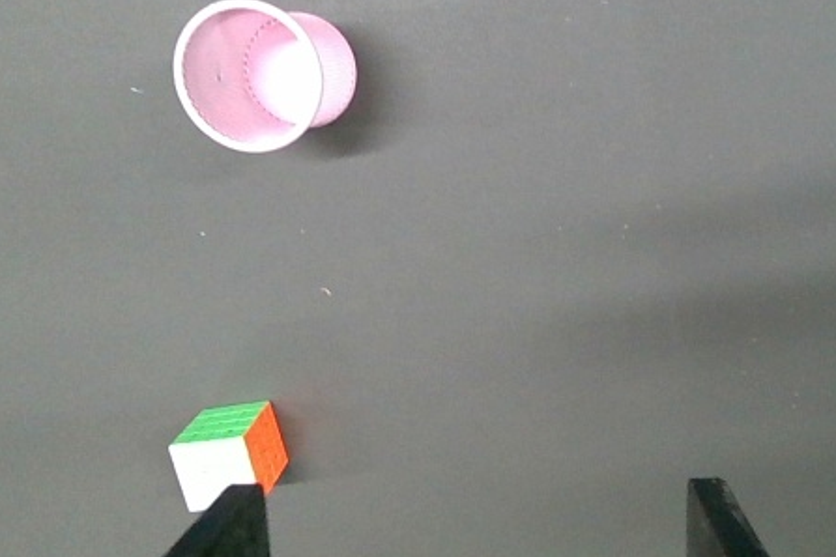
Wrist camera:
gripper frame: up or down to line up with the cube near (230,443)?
down
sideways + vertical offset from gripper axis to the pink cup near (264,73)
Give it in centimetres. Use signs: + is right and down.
(-18.0, -16.1)
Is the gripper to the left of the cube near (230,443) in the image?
No.
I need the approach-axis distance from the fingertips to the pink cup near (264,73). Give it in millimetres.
376
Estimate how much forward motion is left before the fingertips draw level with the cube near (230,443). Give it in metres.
0.366
